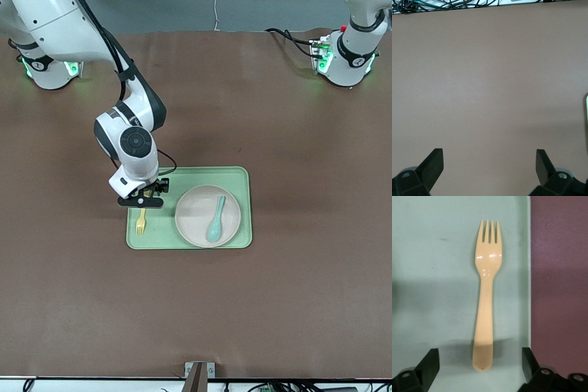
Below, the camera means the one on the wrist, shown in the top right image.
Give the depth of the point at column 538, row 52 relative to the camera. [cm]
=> It's 59.5 cm away.
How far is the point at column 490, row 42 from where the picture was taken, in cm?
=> It's roughly 61.0 cm from the lens.
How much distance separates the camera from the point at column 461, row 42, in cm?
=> The camera is 62.0 cm from the point at column 461, row 42.
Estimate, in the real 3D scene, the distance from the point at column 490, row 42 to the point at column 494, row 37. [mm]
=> Roughly 25 mm.
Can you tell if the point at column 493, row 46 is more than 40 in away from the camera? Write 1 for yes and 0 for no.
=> 0
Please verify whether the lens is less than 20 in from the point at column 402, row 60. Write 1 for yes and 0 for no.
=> 0
